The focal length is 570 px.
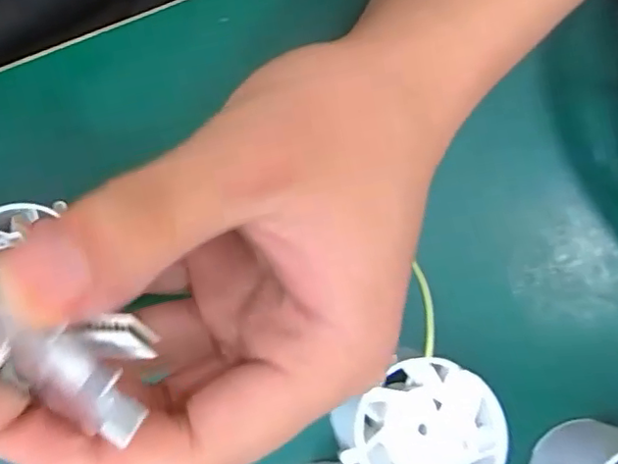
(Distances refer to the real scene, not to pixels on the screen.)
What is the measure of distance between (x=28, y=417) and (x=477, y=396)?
0.149 metres

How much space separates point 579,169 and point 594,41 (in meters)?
0.055

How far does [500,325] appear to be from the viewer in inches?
10.16

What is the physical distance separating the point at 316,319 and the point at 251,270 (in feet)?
0.127

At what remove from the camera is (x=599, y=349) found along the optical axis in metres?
0.259

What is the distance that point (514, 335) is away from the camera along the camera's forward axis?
0.257 meters

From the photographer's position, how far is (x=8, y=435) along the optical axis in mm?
117

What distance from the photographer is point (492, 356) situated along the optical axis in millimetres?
257

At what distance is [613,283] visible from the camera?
26.4 centimetres

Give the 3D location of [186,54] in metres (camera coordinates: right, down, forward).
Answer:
(-0.055, -0.078, 0.240)

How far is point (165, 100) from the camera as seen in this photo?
0.235 metres

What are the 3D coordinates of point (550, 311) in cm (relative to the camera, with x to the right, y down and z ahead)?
(9.4, 3.1, 25.9)

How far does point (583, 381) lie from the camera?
10.04 inches

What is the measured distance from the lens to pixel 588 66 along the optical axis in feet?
0.892

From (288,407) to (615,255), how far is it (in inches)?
7.37

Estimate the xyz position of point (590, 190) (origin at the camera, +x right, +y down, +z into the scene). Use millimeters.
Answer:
(115, -19, 271)

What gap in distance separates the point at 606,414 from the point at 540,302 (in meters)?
0.046
